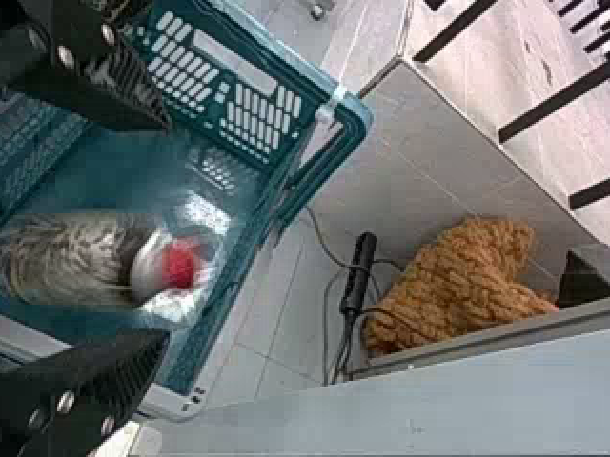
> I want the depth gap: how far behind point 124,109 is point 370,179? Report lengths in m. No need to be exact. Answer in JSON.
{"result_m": 0.93}
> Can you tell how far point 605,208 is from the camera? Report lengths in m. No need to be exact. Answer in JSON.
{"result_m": 1.16}
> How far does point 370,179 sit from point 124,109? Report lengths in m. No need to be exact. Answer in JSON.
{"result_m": 0.96}
